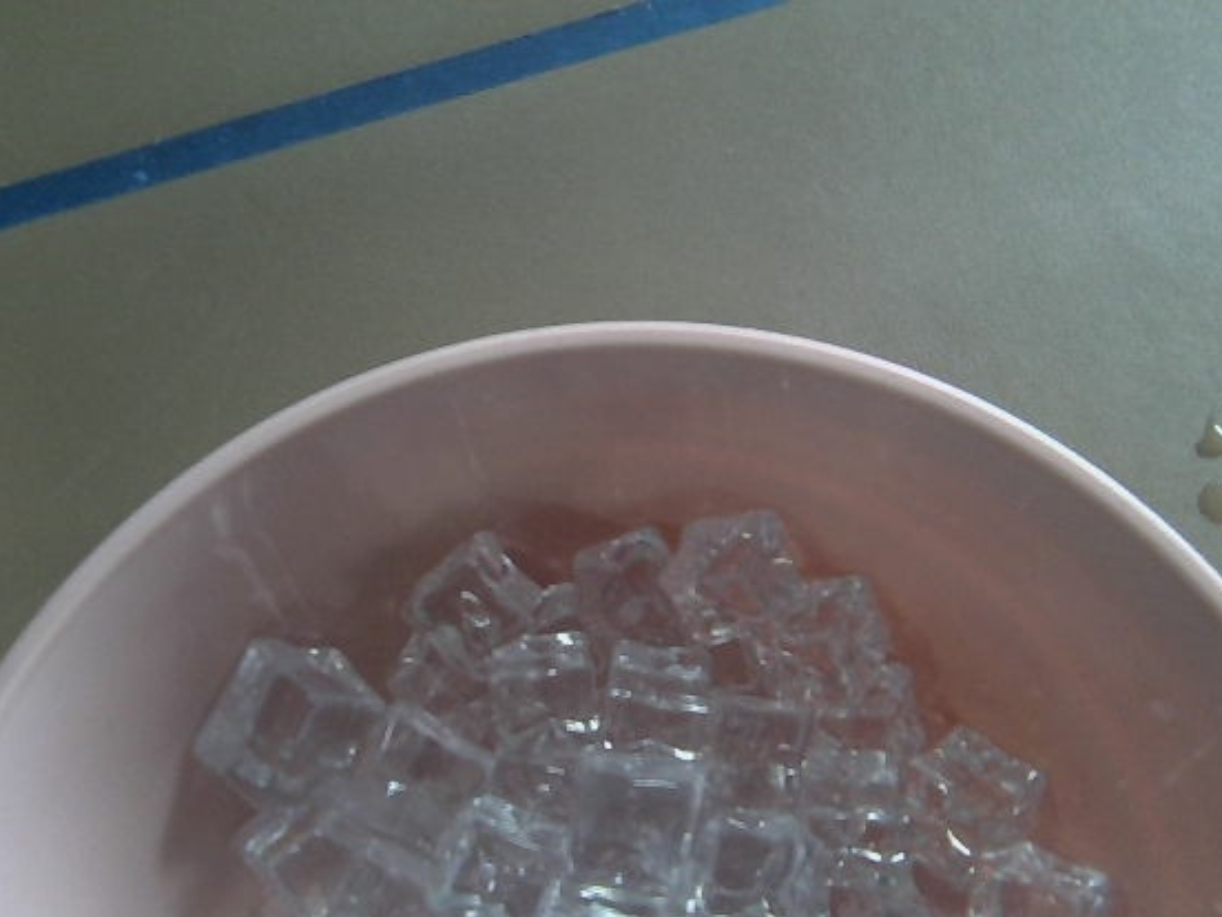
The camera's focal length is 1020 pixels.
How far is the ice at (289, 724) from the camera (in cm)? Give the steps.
Real size ≈ 3.1 cm
Edges: (249, 796), (332, 649)
Size in the image = √((332 − 249)² + (796 − 649)²) = 169 px
Distance from the camera = focal length × real size ÷ size in the image = 1020 × 3.1 ÷ 169 = 18.7 cm
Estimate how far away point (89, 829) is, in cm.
16.5
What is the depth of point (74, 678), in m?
0.15
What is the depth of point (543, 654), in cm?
19.5
